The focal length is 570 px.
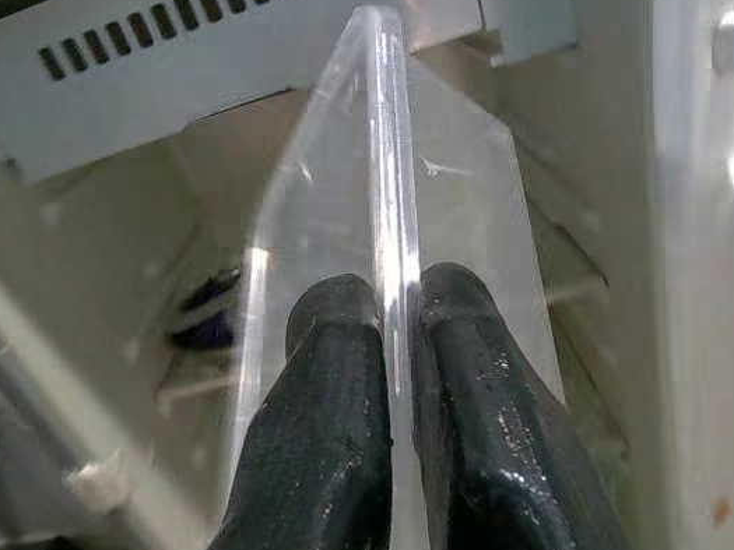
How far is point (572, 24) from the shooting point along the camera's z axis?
0.32 meters

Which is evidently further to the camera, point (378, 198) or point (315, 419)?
point (378, 198)

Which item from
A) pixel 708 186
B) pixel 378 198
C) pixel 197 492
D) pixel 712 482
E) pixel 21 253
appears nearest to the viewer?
pixel 378 198

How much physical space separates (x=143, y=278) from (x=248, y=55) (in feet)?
0.73

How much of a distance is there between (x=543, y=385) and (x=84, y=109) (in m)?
0.37

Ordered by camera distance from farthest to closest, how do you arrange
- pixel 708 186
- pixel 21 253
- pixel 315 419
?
pixel 21 253, pixel 708 186, pixel 315 419

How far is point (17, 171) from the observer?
0.35 metres

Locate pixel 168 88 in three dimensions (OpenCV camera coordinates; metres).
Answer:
(-0.123, -0.115, 0.341)

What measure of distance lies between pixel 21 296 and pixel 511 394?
1.169ft

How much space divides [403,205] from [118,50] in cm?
29.9

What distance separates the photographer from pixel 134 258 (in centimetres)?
45.9

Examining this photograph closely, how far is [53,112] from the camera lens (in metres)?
0.35

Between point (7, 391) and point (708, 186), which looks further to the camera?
point (7, 391)

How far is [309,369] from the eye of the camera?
68 millimetres

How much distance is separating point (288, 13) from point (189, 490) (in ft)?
1.20

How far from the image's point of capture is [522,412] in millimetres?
62

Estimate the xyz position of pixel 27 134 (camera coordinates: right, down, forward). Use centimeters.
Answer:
(-22.4, -9.3, 36.1)

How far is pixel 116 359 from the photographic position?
40.7cm

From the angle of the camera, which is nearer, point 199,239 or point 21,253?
point 21,253

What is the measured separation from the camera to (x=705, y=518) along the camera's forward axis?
25.7 cm

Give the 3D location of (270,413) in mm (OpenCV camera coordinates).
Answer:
(-11, 16, 65)

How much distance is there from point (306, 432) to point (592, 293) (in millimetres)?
413

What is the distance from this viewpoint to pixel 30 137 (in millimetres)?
363
